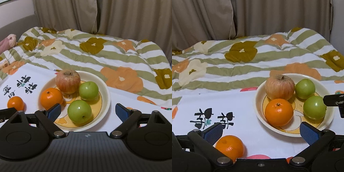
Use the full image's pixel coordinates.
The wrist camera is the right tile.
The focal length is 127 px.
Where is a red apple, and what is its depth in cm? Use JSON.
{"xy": [279, 86], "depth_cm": 28.0}
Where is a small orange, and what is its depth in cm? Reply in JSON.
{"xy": [230, 147], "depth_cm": 21.3}
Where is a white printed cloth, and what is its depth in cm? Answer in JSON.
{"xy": [232, 106], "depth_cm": 33.9}
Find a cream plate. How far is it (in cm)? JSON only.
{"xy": [258, 106], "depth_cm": 29.6}
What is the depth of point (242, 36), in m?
1.174
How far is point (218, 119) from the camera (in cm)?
30.9
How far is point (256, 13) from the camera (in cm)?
105.8
